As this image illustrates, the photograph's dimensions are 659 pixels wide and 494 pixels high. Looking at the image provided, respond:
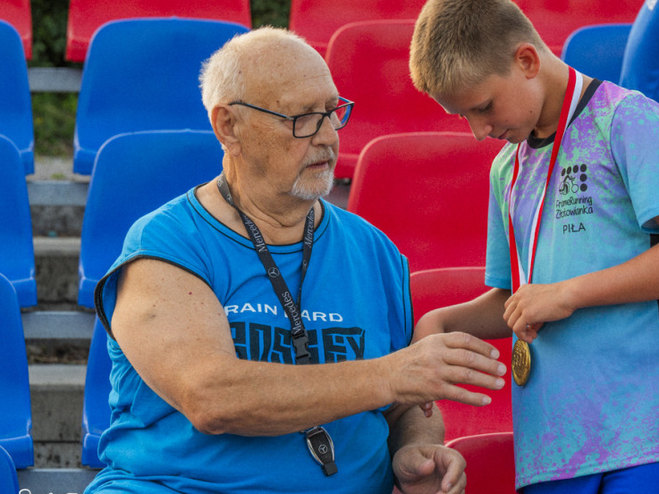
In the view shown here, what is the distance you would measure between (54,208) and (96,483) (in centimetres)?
362

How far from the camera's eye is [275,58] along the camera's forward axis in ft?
12.0

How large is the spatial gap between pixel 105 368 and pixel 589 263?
1.87 metres

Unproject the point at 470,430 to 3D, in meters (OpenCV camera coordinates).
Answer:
(0.35, 0.45, 4.72)

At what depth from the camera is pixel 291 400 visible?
315cm

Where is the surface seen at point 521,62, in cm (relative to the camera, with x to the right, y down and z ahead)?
(32, -31, 325)

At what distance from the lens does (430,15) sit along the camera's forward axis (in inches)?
134

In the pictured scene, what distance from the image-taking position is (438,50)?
329cm

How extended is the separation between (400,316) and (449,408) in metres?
1.03

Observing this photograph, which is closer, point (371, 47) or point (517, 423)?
point (517, 423)

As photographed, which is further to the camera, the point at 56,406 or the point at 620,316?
the point at 56,406

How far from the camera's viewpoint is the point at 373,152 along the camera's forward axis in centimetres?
550

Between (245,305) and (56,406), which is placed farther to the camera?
(56,406)

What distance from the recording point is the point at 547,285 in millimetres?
3088

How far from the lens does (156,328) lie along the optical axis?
322 centimetres

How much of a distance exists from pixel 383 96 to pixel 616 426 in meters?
4.07

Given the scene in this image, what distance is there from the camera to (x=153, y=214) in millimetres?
3545

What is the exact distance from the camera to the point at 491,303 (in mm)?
3733

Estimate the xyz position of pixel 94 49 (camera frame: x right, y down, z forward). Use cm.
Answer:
(-85, -72, 702)

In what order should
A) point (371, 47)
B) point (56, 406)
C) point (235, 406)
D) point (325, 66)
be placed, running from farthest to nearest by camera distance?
1. point (371, 47)
2. point (56, 406)
3. point (325, 66)
4. point (235, 406)

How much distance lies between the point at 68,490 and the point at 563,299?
1.93 m

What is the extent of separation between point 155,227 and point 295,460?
1.62 feet

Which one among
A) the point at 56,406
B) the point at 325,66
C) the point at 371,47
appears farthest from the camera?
the point at 371,47
